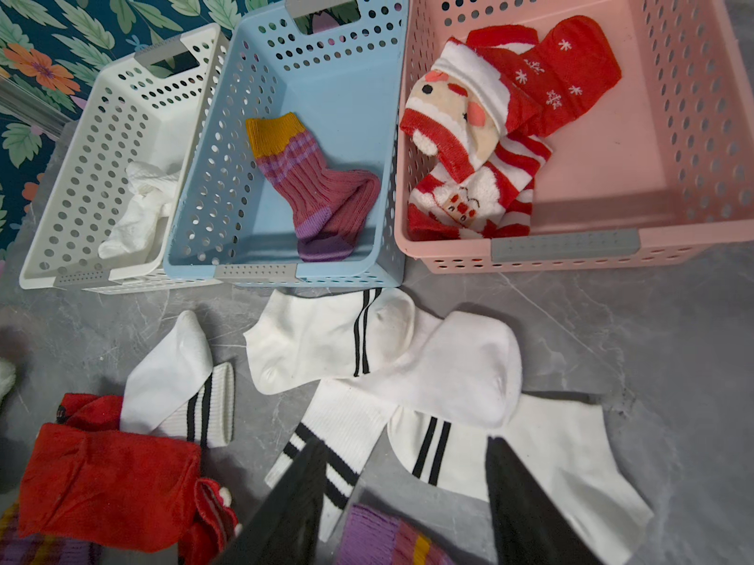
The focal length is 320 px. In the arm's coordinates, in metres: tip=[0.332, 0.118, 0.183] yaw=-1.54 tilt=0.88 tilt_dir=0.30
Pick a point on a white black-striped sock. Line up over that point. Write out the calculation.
White black-striped sock: at (345, 418)
Spot straight below the gripper: (466, 428)
Gap right in the picture ≈ -0.105 m
Gap up in the picture ≈ 0.004 m
Picture right, in the arm's axes = (cos(yaw), sin(yaw)) = (cos(-1.54), sin(-1.54)) = (0.031, -1.000)
Picture up, in the arm's axes = (-sin(yaw), cos(yaw)) = (1.000, 0.031)
Move = gap right × picture right + gap up × picture up = -0.105 × (0.031, -1.000) + 0.004 × (1.000, 0.031) = (0.001, 0.105) m
Goal = tip + move = (0.332, 0.118) + (0.001, 0.105) = (0.333, 0.223) m
Distance to move = √(0.001² + 0.105²) = 0.105 m
Lined up before moving (within 0.02 m)? 0.105 ≥ 0.02, so no
